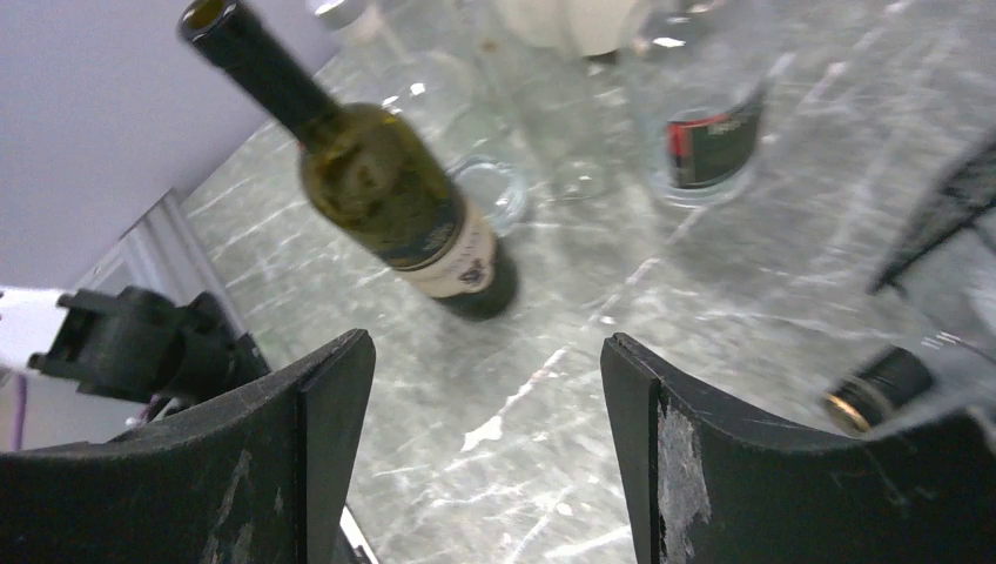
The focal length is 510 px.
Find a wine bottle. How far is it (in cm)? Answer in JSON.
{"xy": [382, 190], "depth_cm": 27.3}
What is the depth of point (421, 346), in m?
0.45
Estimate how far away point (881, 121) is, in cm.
38.8
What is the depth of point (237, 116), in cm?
64.9
